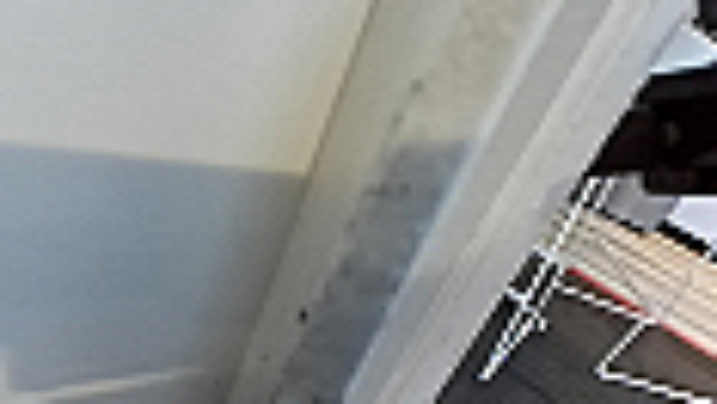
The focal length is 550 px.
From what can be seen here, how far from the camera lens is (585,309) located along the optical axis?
2.374 meters

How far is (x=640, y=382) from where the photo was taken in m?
2.000

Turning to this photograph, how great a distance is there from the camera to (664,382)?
2060 mm

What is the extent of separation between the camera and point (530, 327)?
2.057 metres

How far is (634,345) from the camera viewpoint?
2231 mm

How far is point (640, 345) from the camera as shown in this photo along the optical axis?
2.249 m

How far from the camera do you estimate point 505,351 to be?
1.863 meters

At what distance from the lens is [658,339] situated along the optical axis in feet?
7.730

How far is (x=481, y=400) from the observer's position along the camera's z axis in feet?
5.221
